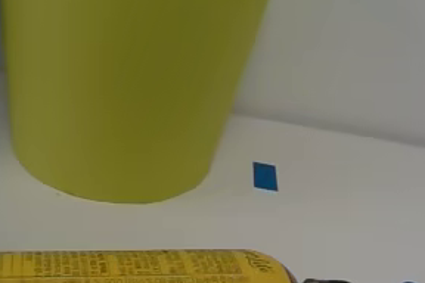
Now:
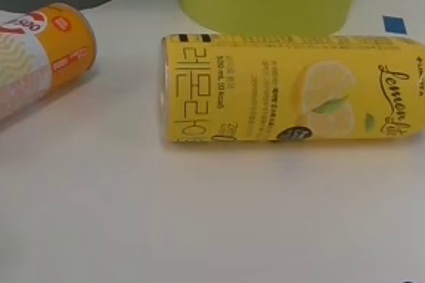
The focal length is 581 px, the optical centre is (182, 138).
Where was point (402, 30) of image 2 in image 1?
[273, 184]
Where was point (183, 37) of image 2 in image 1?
out of view
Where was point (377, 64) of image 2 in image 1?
out of view
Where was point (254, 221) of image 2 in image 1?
out of view
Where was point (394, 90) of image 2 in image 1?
out of view
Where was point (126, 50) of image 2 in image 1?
out of view
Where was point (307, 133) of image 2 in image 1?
out of view
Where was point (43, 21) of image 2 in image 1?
out of view
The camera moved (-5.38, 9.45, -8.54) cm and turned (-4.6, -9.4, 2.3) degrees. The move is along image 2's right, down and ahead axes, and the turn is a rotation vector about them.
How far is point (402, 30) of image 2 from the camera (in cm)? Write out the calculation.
Same point in image 1: (273, 184)
Lens distortion: small
With the camera's turn undone = (273, 184) rotated by (4.6, 9.4, -2.3) degrees = (375, 132)
Disparity in y = 132 - 30 = 102 px
Pixels from centre = 132 - 138 = -6 px
Depth = (focal length · move down - pixels from centre · move ahead) / disparity = (581 · 9.45 - (-6) · (-8.54)) / 102 = (5490.45 - 51.24) / 102 = 5439.21 / 102 = 53.3 cm
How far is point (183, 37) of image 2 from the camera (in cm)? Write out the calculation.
Same point in image 1: out of view, so can't triangulate
Depth by eye ≈ 33.5 cm
